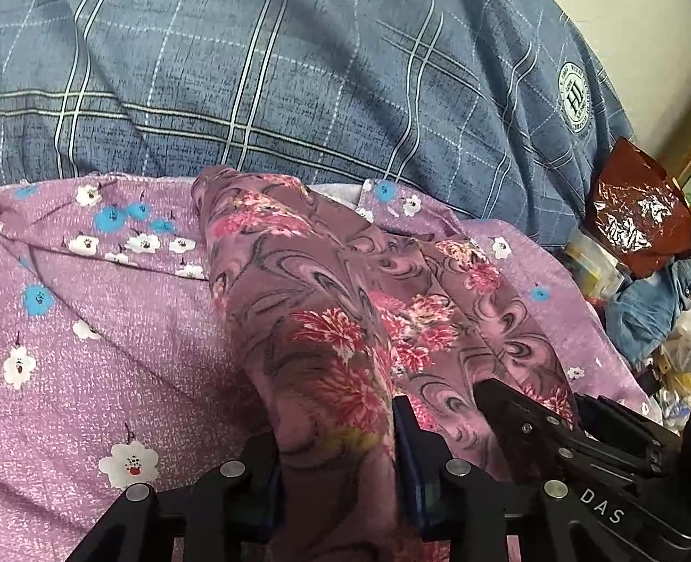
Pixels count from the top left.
- What's the depth of the purple fabric @ (75, 372) in this frame, in centimetres?
= 13.3
- Checking: how far is the spot at pixel (494, 177) from my camera right now, in centimetres?
= 44.1
- Tell me which of the bunched floral cloth @ (320, 330) and the spot at pixel (280, 553) sits nearer to the lens.
= spot at pixel (280, 553)
- Checking: how far is the spot at pixel (370, 467) from my camera right now, in centimetres?
= 7.7
